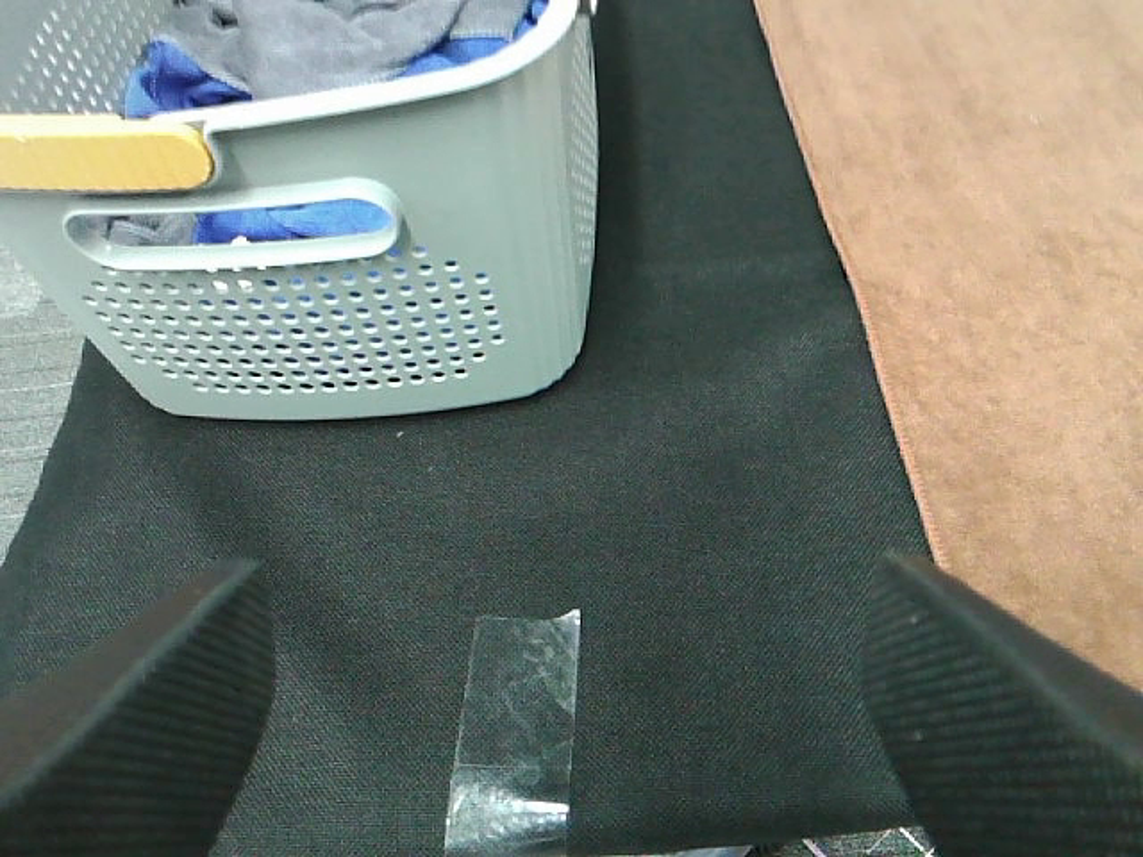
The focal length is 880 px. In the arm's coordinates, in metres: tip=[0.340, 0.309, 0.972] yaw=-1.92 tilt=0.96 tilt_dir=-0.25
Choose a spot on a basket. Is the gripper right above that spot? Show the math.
Basket: pixel (356, 304)
Going straight down, the gripper lands at: (636, 851)
Error right in the picture ≈ -0.103 m
Error up in the picture ≈ 0.187 m
Picture right, in the arm's axes = (cos(yaw), sin(yaw)) = (cos(-1.92), sin(-1.92)) = (-0.342, -0.940)
Picture up, in the arm's axes = (-sin(yaw), cos(yaw)) = (0.940, -0.342)
Move = error right × picture right + error up × picture up = -0.103 × (-0.342, -0.940) + 0.187 × (0.940, -0.342) = (0.211, 0.033) m
Goal = tip + move = (0.340, 0.309) + (0.211, 0.033) = (0.551, 0.342) m
Distance to move = √(0.211² + 0.033²) = 0.214 m
Lined up (within 0.02 m)? 0.214 ≥ 0.02, so no
